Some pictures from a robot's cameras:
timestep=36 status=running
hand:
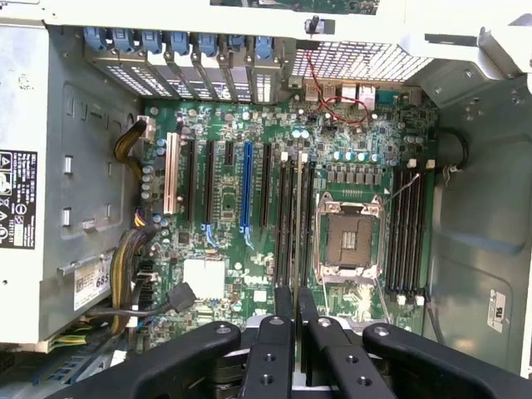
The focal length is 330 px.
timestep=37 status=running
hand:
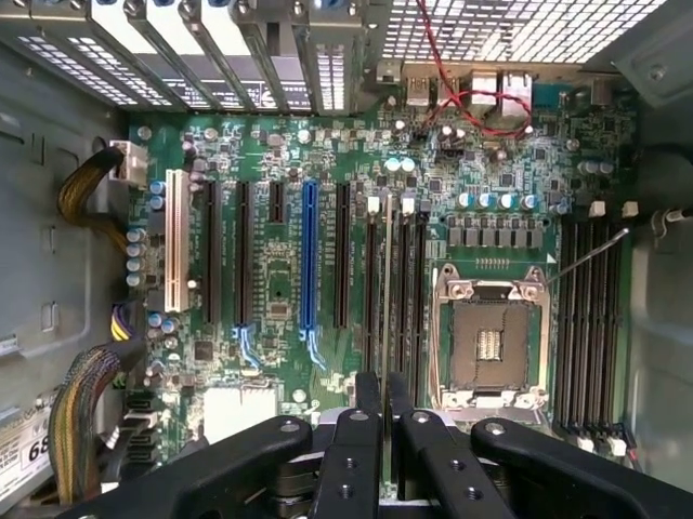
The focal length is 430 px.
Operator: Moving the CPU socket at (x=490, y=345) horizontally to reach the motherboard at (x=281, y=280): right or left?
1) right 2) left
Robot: 2
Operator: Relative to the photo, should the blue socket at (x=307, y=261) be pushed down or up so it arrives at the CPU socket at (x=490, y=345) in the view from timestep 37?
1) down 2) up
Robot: 1
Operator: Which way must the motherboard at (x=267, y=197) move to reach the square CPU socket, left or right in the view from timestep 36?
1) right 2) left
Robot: 1
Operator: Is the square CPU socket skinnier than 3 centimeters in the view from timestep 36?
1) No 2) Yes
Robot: 1
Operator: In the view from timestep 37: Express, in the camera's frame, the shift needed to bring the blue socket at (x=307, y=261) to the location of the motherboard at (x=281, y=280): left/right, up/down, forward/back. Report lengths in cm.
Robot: Left 1.8 centimeters; down 1.2 centimeters; forward 1.0 centimeters.
